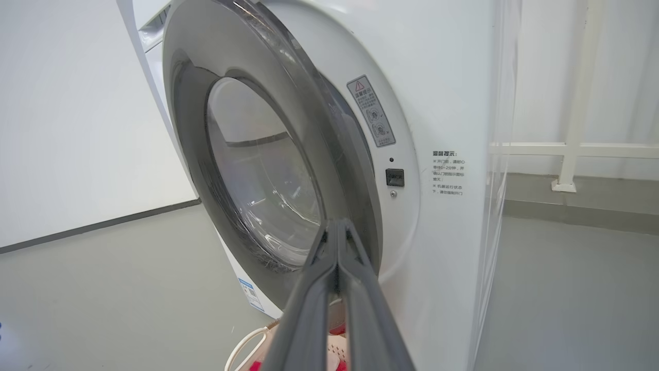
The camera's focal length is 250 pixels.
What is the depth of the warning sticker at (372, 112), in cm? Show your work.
True size ≈ 8.5 cm
Opposite edges: (355, 79), (389, 145)
Size in pixels = √((389 − 355)² + (145 − 79)²) = 74 px
Depth = focal length × true size ÷ size in pixels = 250 × 8.5 ÷ 74 = 28.7 cm
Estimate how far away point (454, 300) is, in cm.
32.3
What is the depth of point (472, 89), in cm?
21.7
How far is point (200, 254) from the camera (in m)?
1.25
